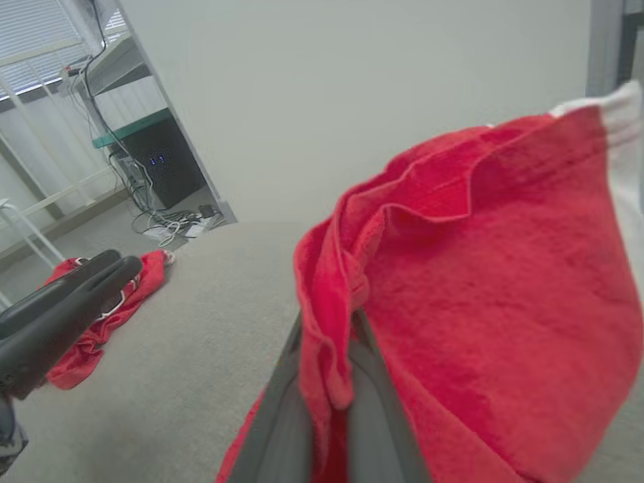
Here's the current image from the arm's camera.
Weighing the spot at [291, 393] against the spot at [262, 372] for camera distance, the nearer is the spot at [291, 393].
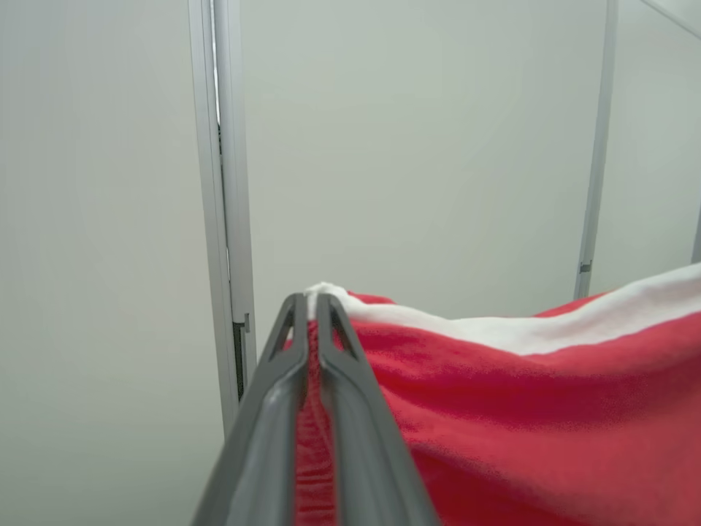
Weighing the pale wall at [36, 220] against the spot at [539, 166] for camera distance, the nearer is the pale wall at [36, 220].
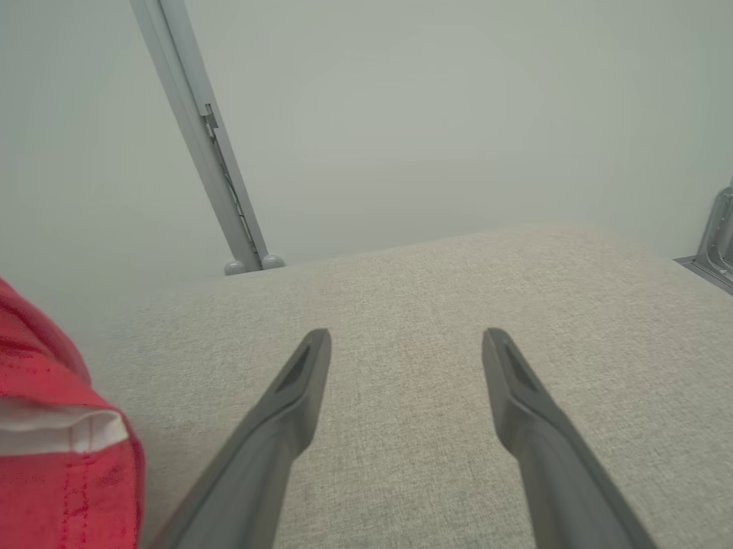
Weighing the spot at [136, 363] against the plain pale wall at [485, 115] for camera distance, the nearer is the spot at [136, 363].
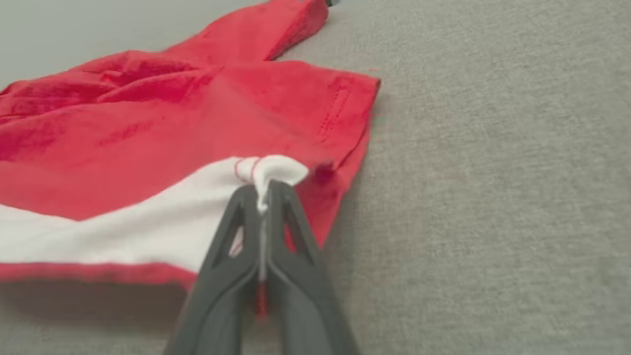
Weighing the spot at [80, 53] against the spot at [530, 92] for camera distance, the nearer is the spot at [530, 92].
